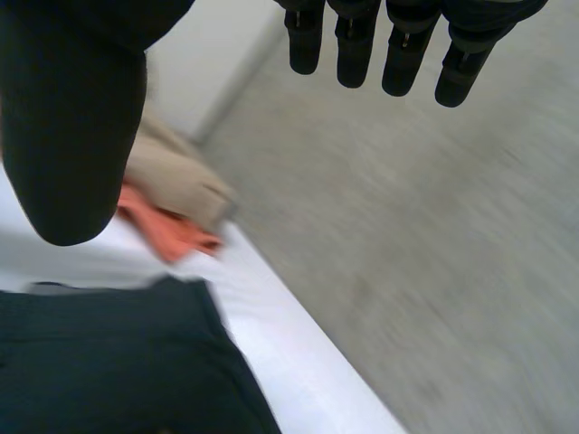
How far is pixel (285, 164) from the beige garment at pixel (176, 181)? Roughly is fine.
roughly 289 millimeters
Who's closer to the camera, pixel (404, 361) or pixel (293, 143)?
pixel (404, 361)
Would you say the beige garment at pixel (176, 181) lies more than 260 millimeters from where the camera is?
yes
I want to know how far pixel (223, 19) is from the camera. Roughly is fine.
roughly 820 millimeters
